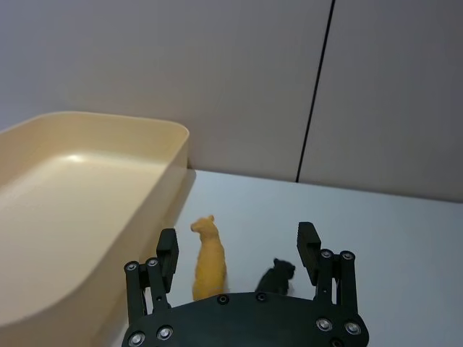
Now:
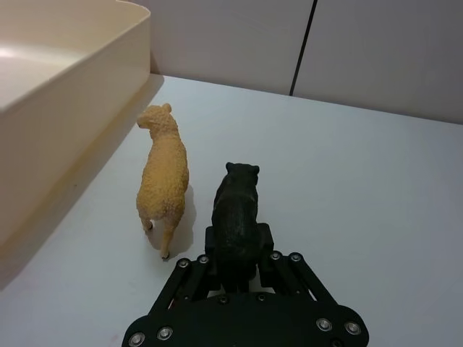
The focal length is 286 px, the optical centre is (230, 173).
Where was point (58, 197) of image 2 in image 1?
hidden
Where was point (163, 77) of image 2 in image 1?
[195, 171]
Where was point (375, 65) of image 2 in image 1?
[363, 159]
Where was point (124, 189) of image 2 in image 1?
[177, 274]
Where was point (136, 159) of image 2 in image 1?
[183, 248]
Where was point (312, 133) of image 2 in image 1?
[316, 217]
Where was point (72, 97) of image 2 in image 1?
[146, 213]
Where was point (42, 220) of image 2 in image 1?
[124, 301]
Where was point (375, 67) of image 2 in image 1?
[363, 160]
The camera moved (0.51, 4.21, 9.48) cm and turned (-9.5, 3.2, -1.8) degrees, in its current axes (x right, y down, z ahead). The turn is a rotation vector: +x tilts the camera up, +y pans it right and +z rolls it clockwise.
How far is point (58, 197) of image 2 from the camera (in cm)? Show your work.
In image 1: hidden, so can't triangulate
Depth by eye ≈ 20.5 cm
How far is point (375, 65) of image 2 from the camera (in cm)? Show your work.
In image 1: (363, 159)
Lens distortion: small
Corrected for the turn = (363, 159) rotated by (9.5, -3.2, 1.8) degrees = (348, 116)
Parallax in y = 116 − 65 = 51 px
Pixels from centre = 116 − 173 = -57 px
Depth = (focal length × move down − pixels from centre × move ahead) ÷ parallax = (286 × 4.21 − (-57) × 9.48) ÷ 51 = (1204.06 − (-540.36)) ÷ 51 = 1744.42 ÷ 51 = 34.2 cm
